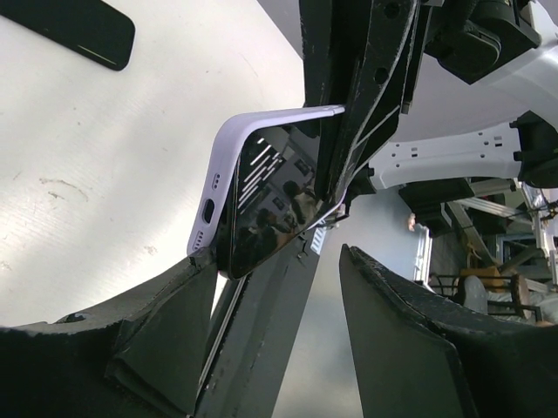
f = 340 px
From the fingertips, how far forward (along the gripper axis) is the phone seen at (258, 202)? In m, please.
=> 0.023 metres
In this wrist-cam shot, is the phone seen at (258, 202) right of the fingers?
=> nope
